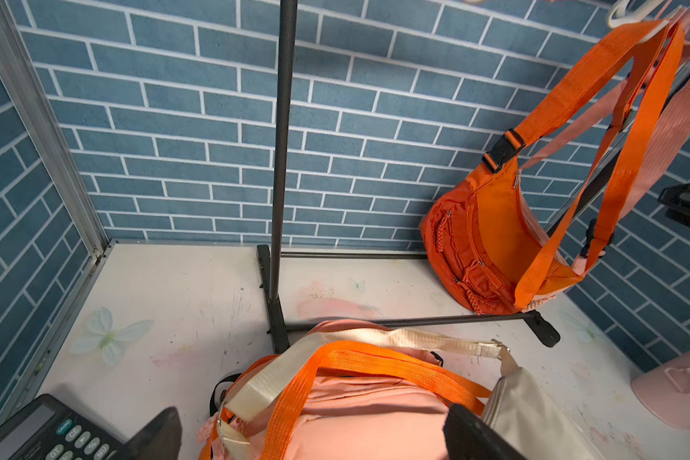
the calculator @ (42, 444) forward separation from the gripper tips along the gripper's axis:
12.3 cm
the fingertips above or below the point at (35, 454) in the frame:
above
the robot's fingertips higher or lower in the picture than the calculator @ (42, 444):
higher
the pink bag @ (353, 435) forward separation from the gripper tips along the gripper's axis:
10.0 cm
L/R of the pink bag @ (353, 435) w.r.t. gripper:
right
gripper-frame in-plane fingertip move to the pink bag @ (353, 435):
right: 4.0 cm; down: 17.9 cm
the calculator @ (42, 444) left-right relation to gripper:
left
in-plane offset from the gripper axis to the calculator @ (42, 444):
left: 31.5 cm; down: 23.4 cm
